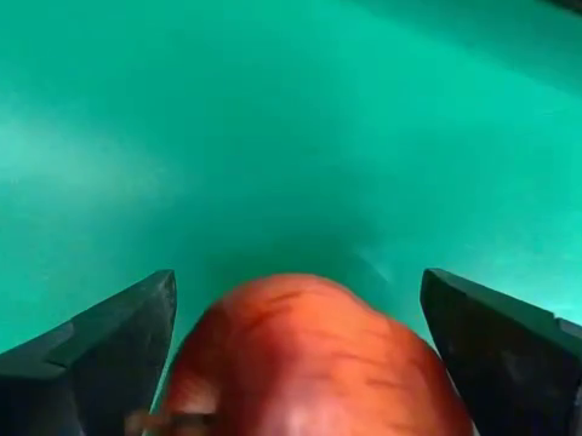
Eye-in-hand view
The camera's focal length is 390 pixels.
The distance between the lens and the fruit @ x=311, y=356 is 75 millimetres.
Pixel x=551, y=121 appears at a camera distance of 121 millimetres.
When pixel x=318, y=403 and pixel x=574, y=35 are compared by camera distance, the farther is pixel x=574, y=35.
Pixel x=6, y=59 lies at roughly 111 millimetres from the camera.
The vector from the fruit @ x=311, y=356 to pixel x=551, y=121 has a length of 103 millimetres.
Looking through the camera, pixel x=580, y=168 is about 123 millimetres away.
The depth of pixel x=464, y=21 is 116 millimetres.
